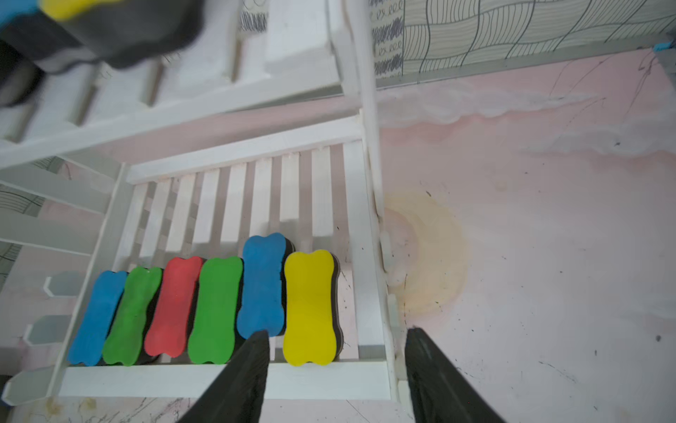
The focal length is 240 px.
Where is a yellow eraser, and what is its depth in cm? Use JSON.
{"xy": [313, 337], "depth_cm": 16.1}
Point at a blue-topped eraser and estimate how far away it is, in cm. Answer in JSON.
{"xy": [85, 350], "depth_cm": 19.7}
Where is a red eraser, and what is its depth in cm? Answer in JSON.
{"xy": [167, 332], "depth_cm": 18.4}
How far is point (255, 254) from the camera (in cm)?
19.3
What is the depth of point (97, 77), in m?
0.086
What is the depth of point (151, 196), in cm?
27.4
